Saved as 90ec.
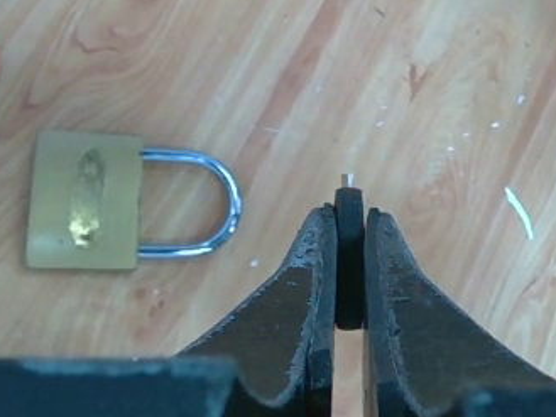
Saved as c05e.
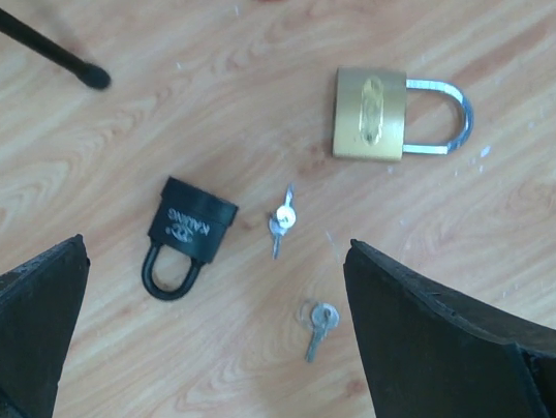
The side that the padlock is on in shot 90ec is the left.
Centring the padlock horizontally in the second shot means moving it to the left.
